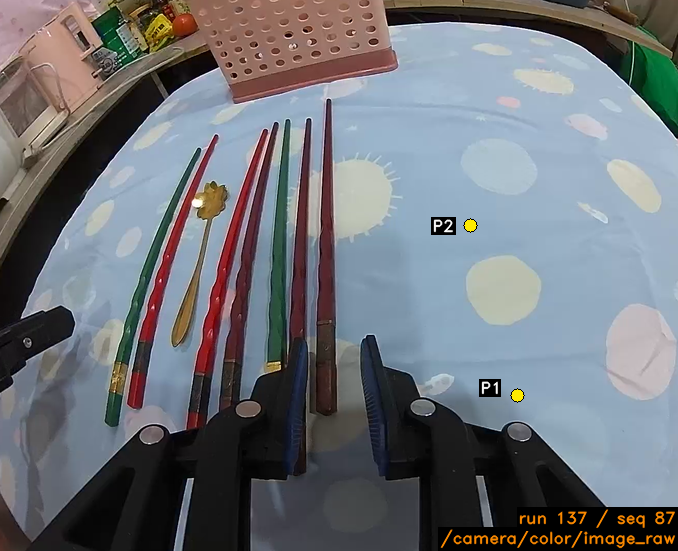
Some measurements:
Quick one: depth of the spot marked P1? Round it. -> The spot marked P1 sits 10 cm from the camera.
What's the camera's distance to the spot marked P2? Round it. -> The image puts the spot marked P2 at a depth of 15 cm.
